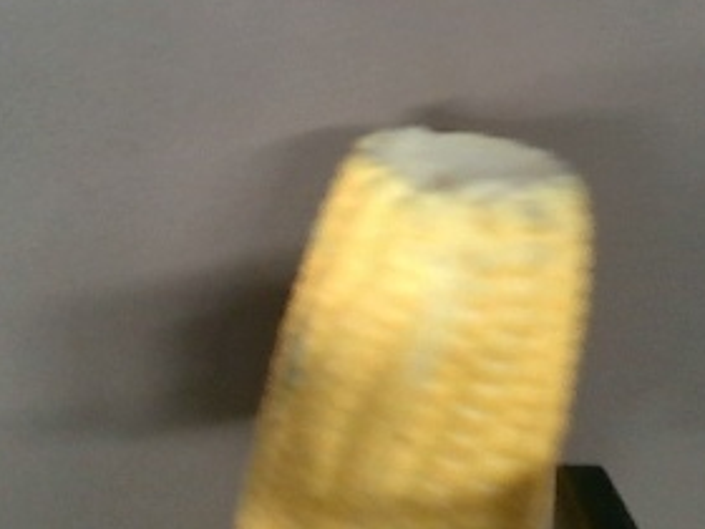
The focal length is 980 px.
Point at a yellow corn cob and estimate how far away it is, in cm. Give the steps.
Pixel: (416, 406)
Opposite edges: (260, 417), (551, 477)
Size in the image = sqrt((551 - 260)^2 + (477 - 417)^2) = 297 px
Real size ≈ 4.5 cm
Depth = focal length * real size / size in the image = 980 * 4.5 / 297 = 14.8 cm
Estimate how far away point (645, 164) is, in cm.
16.6
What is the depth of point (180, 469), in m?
0.186
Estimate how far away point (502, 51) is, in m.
0.160
